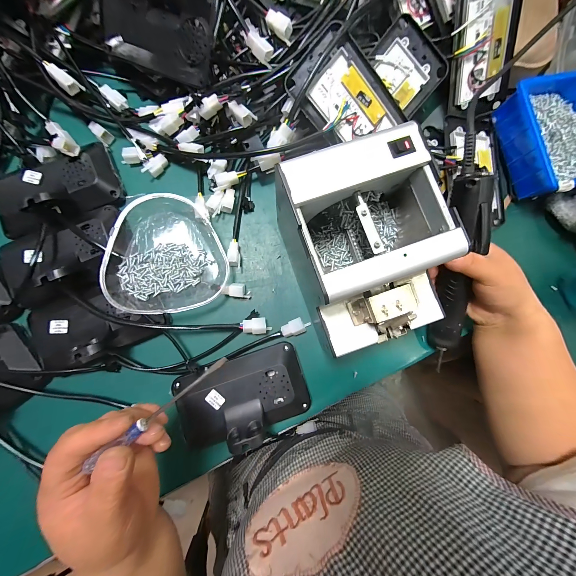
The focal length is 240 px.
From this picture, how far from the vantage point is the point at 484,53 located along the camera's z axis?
316mm

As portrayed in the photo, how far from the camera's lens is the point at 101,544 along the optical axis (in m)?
0.160

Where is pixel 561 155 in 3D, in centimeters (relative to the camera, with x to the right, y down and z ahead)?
(36.3, -17.6, 32.1)

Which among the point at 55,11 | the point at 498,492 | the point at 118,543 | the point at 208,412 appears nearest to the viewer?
the point at 118,543

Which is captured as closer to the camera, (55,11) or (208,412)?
(208,412)

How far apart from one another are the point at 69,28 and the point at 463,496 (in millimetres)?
691

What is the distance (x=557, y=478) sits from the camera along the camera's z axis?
236 millimetres

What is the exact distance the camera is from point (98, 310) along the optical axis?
0.292m

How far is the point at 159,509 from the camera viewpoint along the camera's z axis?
0.233 metres

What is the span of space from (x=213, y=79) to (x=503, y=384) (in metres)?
0.536

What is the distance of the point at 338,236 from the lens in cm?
27.2

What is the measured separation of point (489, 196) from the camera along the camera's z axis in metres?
0.245

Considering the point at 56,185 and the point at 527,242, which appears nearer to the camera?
the point at 56,185

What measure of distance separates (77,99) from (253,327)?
392 mm

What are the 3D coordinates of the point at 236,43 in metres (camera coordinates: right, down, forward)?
(-0.070, -0.335, 0.331)

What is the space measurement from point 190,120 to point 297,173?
24.1cm

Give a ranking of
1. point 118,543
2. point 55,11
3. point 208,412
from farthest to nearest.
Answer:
point 55,11, point 208,412, point 118,543

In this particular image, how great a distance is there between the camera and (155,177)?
0.342 m

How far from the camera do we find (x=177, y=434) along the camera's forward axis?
30.3 centimetres

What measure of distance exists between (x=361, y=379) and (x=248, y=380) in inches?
5.85

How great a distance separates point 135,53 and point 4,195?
0.823 ft

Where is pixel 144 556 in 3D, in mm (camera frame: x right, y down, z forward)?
(-119, 223, 201)

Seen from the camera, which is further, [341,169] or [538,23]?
[538,23]
